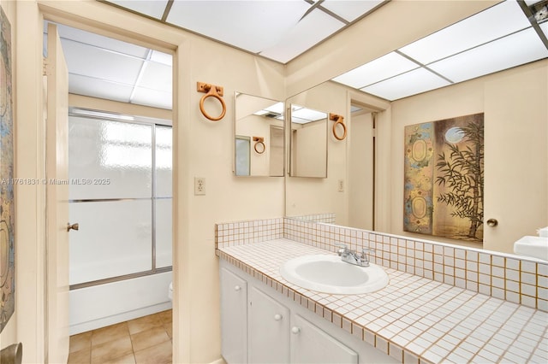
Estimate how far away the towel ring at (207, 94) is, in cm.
153.2
